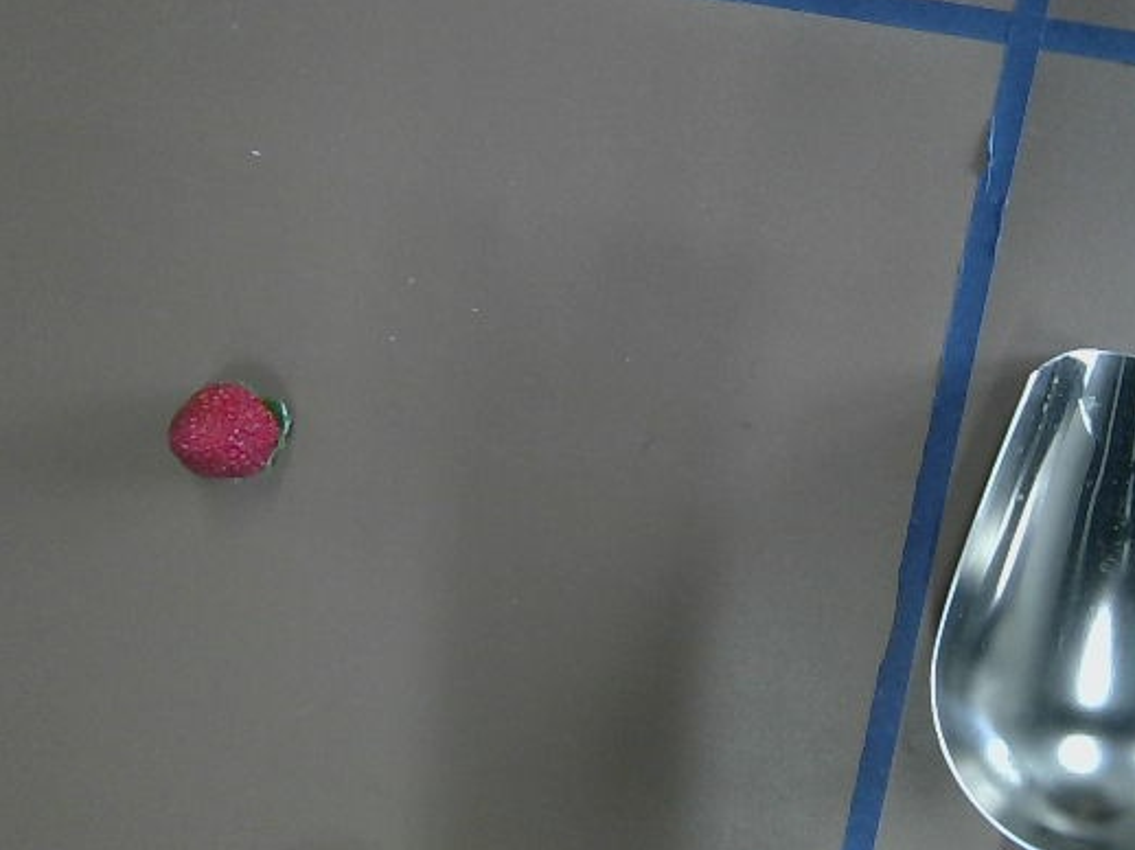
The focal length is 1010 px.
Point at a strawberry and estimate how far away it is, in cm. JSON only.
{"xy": [228, 430], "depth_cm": 31.6}
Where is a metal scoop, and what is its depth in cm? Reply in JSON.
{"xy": [1109, 645], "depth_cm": 30.1}
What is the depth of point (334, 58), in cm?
33.4
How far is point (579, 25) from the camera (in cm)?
32.6
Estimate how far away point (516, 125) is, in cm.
33.0
